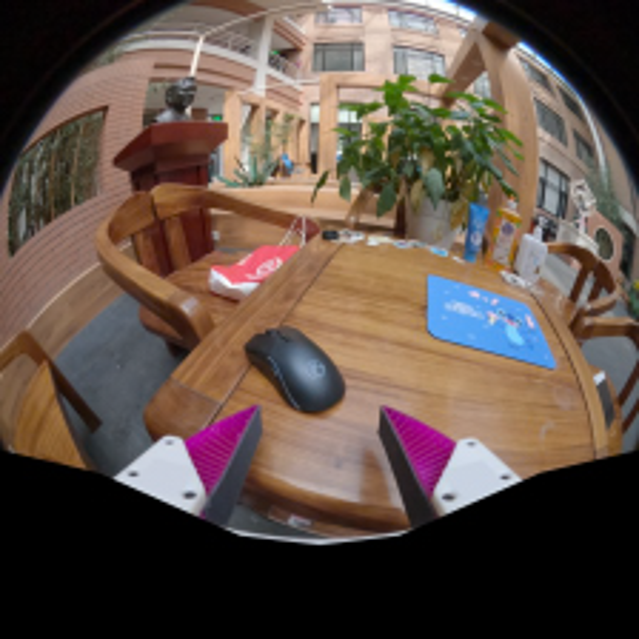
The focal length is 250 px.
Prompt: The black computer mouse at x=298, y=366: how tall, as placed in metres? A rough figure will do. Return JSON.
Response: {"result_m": 0.03}

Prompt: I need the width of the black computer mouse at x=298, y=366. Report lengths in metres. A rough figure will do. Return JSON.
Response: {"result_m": 0.06}

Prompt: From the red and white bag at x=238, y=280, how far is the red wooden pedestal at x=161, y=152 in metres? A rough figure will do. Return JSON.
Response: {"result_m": 1.04}

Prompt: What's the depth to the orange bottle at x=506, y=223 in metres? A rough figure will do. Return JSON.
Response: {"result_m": 0.48}

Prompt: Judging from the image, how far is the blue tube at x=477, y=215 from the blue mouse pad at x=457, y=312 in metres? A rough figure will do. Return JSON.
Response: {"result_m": 0.35}

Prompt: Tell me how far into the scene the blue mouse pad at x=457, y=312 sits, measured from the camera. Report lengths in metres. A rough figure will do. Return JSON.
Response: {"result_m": 0.37}

